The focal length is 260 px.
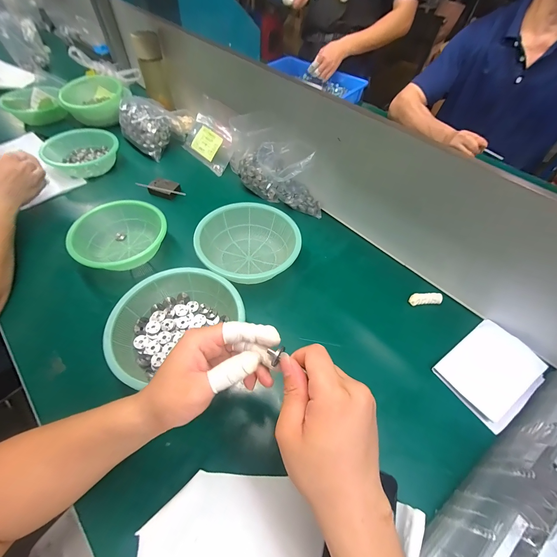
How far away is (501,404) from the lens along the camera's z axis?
371 mm

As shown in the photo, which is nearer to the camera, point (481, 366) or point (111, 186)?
point (481, 366)

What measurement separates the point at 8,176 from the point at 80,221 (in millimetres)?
147

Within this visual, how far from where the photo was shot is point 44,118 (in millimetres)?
766

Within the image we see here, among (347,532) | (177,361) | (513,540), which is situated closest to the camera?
(347,532)

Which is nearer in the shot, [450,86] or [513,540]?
[513,540]

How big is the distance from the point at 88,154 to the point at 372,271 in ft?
2.500

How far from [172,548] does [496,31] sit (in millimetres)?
1299

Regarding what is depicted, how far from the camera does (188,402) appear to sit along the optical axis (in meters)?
0.226

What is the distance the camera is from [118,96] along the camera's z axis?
743mm

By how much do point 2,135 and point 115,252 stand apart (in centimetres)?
81.2

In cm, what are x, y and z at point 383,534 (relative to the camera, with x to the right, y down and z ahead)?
(7.5, 18.3, 18.7)

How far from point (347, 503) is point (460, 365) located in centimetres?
33.3

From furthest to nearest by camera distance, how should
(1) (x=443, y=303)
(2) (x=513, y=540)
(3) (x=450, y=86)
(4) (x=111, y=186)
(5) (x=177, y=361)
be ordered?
(3) (x=450, y=86) > (4) (x=111, y=186) > (1) (x=443, y=303) > (2) (x=513, y=540) > (5) (x=177, y=361)

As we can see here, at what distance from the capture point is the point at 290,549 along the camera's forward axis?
287mm

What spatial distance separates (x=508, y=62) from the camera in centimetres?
75.5

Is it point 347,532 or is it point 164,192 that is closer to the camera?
point 347,532

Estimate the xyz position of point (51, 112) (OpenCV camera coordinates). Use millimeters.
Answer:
(-661, -484, 765)

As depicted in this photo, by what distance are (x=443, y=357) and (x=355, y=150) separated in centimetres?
40.6

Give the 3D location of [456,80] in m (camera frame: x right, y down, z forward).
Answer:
(0.567, -0.628, 0.836)

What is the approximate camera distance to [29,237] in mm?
514

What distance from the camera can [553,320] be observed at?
44.6cm

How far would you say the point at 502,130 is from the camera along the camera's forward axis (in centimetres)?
85.1
